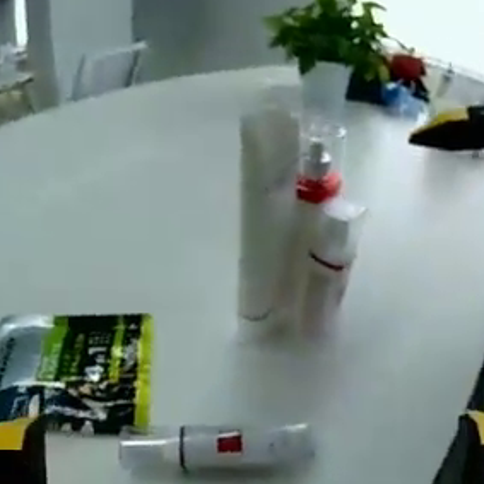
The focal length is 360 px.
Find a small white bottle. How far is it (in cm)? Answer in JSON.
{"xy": [332, 253], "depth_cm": 25.1}
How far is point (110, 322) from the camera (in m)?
0.31
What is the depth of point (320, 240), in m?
0.25
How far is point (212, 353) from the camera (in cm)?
29.2
